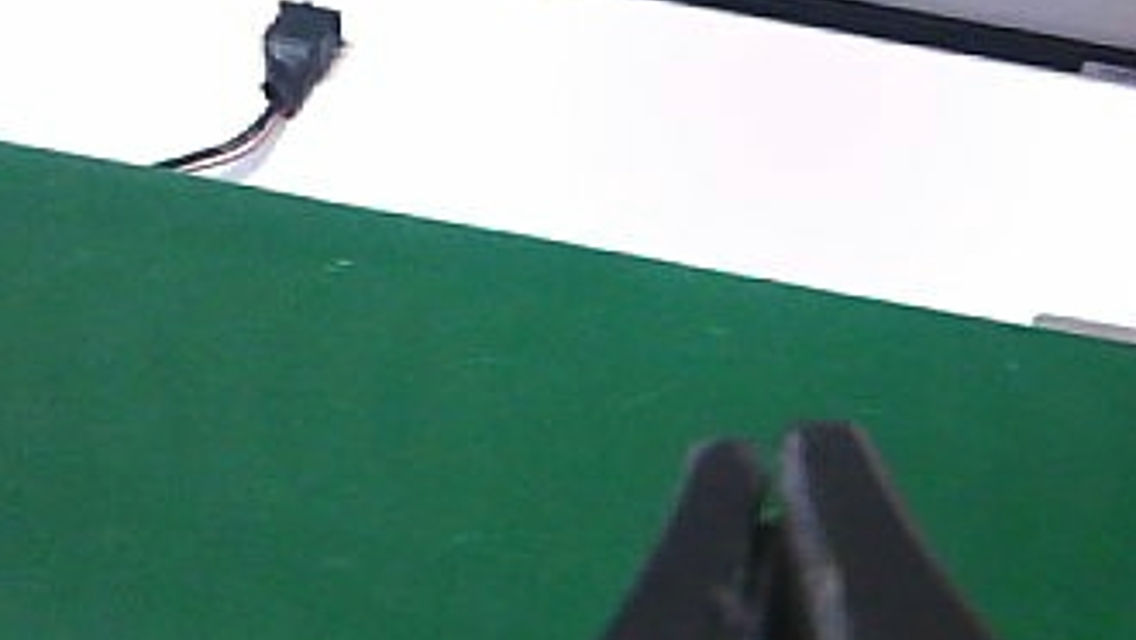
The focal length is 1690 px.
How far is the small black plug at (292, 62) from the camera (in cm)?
56.9
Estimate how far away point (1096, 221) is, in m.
0.54
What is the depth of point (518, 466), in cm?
36.9
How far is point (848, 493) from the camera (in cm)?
10.2
